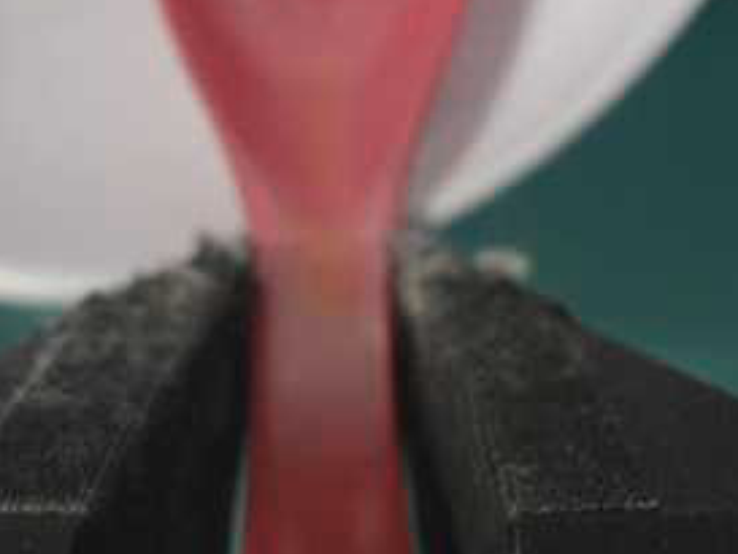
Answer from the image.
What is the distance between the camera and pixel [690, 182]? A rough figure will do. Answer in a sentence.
The range from the camera to pixel [690, 182] is 0.25 meters.
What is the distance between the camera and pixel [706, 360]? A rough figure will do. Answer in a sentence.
The range from the camera to pixel [706, 360] is 0.25 meters.
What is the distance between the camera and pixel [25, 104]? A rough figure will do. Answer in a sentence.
The range from the camera to pixel [25, 104] is 0.23 meters.
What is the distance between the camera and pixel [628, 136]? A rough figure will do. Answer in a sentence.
The range from the camera to pixel [628, 136] is 0.25 meters.
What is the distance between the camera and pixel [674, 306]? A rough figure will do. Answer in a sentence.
The range from the camera to pixel [674, 306] is 0.25 meters.
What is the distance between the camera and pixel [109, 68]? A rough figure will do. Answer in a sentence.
The range from the camera to pixel [109, 68] is 0.23 meters.
